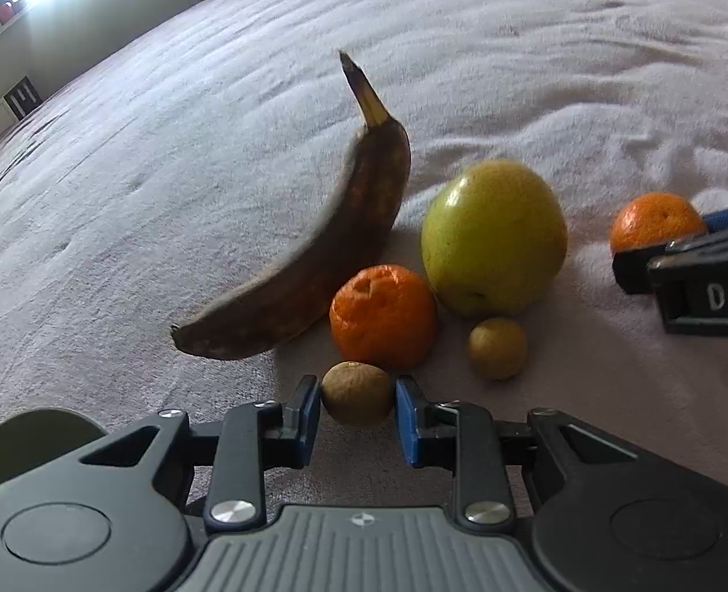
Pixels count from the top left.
Q1. depth of the point at column 375, row 12
A1. 488 mm

Q2. How big is the depth gap between the point at column 311, row 328 and the point at column 245, row 342?
A2. 29 mm

Q3. Guess how far the point at column 559, row 182 is from the lens.
A3. 221 mm

Q4. Give an estimate of the distance between the point at column 245, row 342 and the point at column 375, row 12.
A4. 505 mm

Q5. the point at column 213, row 445 or the point at column 289, row 308 nearer to camera
A5. the point at column 213, row 445

Q6. Find the distance between the point at column 289, row 308 and the point at column 559, row 182.
A6. 162 mm

Q7. Any idea how far the point at column 213, row 445 is from the point at column 311, row 328?
A7. 121 mm

Q8. Camera-to-point at column 597, row 3 range?
A8. 369 mm

